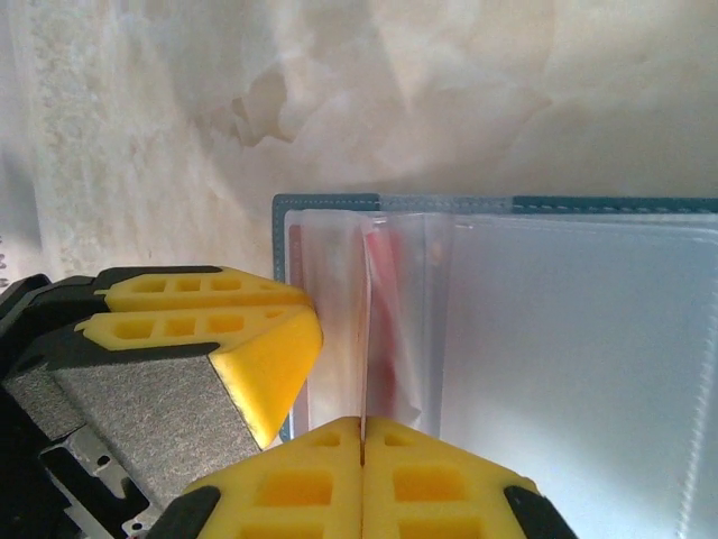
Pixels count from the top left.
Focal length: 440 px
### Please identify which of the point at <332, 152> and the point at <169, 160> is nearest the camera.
point at <332, 152>

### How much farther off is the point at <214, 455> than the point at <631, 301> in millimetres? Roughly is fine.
32

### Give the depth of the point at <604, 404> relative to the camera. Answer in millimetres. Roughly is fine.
91

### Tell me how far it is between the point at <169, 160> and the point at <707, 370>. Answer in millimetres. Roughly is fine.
246

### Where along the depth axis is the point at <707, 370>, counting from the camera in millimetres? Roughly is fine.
79

